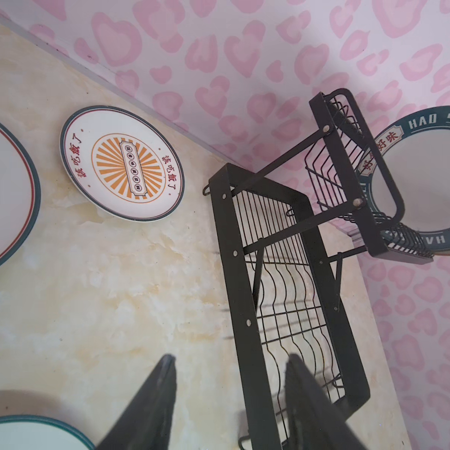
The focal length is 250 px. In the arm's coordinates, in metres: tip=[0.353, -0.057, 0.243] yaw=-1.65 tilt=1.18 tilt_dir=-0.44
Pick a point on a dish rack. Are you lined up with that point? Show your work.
Dish rack: pixel (289, 317)
Going straight down, the gripper lands at: (66, 391)
Offset right in the picture ≈ 0.363 m
Offset up in the picture ≈ 0.120 m
Picture right, in the arm's axes = (cos(yaw), sin(yaw)) = (cos(-1.65), sin(-1.65)) = (-0.079, -0.997)
Picture up, in the arm's axes = (-sin(yaw), cos(yaw)) = (0.997, -0.079)
Move = offset right × picture right + offset up × picture up = 0.363 × (-0.079, -0.997) + 0.120 × (0.997, -0.079) = (0.091, -0.371) m
New position = tip + move = (0.353, -0.057) + (0.091, -0.371) = (0.444, -0.428) m
Distance to move = √(0.091² + (-0.371)²) = 0.382 m
Lined up (within 0.02 m)? 0.382 ≥ 0.02, so no
